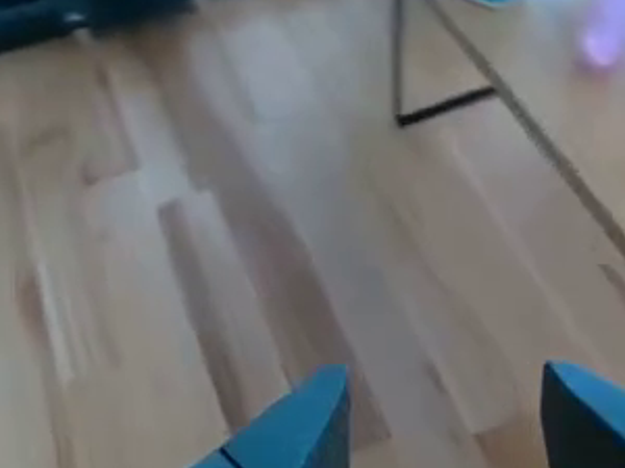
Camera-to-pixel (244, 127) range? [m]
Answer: 0.545 m
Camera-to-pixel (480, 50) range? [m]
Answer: 0.360 m
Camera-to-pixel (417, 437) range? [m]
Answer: 0.392 m
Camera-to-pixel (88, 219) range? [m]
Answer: 0.509 m
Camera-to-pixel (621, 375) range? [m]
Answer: 0.400 m
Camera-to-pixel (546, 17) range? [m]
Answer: 0.369 m
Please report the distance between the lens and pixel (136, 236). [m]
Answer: 0.496 m
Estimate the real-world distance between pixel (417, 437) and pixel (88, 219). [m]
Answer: 0.283 m
